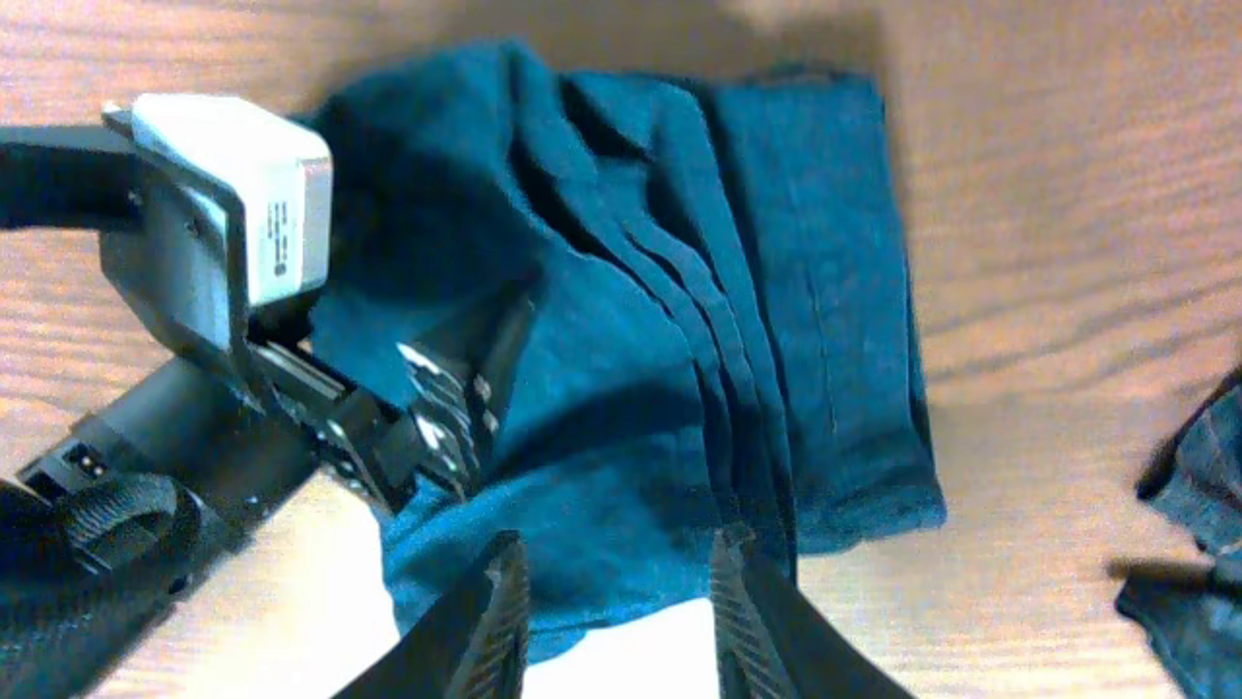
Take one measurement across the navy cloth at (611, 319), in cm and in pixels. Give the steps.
True size ≈ 22.3 cm
Edges: (573, 73), (657, 608)
Apparent size = sqrt((657 - 573)^2 + (608 - 73)^2) = 542 px
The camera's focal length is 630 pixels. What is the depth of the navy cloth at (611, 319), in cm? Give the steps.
Depth = focal length * true size / apparent size = 630 * 22.3 / 542 = 25.9 cm
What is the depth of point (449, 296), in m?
0.29
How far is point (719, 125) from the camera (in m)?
0.26
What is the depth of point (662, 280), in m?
0.28
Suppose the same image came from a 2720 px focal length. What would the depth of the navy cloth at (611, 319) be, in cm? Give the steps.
Depth = focal length * true size / apparent size = 2720 * 22.3 / 542 = 111.9 cm
